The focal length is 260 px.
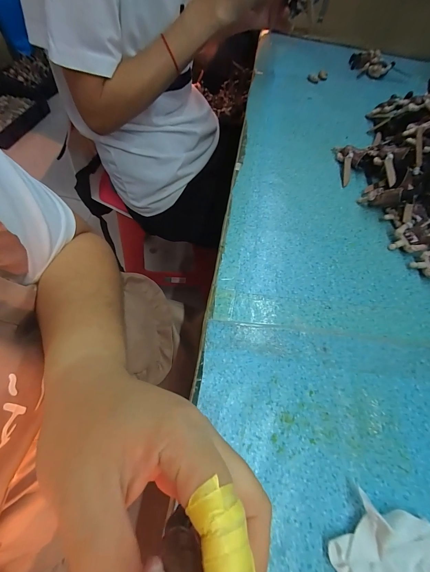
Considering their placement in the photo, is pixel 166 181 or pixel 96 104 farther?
pixel 166 181

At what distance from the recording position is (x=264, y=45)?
541 mm

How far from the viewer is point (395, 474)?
0.644 feet

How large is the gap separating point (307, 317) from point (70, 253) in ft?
0.76

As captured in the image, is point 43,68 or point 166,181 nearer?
point 166,181

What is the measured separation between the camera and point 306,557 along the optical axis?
0.17 meters

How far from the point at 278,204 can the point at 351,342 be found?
185 mm

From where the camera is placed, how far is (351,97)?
0.47 metres

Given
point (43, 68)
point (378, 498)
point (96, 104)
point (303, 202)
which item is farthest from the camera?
point (43, 68)

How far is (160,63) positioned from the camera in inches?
14.21

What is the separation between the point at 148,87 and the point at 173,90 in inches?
4.01

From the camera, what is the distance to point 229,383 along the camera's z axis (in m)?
0.22

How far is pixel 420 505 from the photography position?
18.8cm

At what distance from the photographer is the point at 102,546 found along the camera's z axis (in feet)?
0.29

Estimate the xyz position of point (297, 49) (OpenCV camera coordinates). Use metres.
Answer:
(0.175, -0.507, 0.547)

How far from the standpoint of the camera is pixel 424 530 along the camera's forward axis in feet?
0.57

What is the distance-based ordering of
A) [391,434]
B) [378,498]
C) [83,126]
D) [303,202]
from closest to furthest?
[378,498] → [391,434] → [303,202] → [83,126]

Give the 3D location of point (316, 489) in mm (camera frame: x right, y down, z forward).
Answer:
(75, 151, 189)

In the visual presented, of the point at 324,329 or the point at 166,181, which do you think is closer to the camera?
the point at 324,329

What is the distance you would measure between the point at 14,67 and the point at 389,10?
7.470ft

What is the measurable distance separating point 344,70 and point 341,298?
1.704ft

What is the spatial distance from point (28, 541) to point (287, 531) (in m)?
0.24

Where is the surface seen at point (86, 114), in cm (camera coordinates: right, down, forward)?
(-19.6, -26.2, 39.0)
